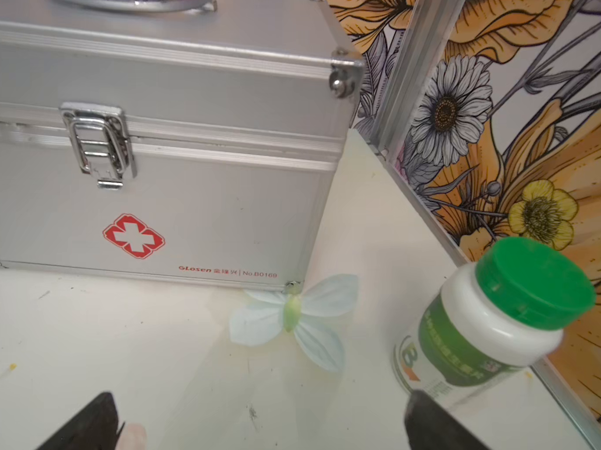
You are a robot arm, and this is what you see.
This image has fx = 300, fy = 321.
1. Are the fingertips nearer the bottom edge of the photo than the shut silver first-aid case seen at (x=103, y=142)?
yes
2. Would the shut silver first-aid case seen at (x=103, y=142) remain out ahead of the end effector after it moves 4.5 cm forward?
yes
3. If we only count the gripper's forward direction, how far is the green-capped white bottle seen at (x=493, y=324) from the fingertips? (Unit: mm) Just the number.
43
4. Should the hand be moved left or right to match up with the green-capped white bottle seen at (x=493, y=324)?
right
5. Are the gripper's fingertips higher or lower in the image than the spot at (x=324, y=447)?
higher
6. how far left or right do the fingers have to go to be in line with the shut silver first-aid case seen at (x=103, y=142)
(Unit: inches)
3.3 left
